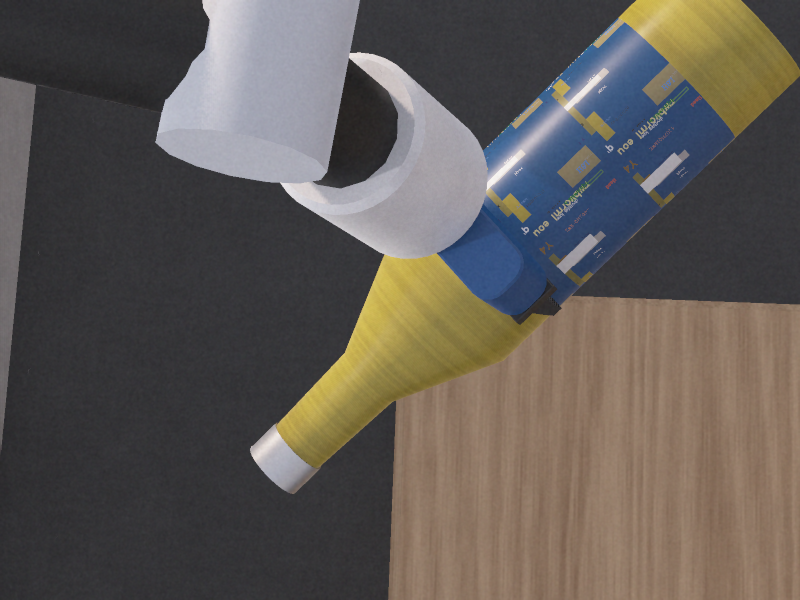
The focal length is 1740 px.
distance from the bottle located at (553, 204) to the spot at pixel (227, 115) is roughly 25.3cm
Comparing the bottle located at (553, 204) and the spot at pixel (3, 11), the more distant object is the bottle located at (553, 204).
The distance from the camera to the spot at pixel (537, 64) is 166.2cm.
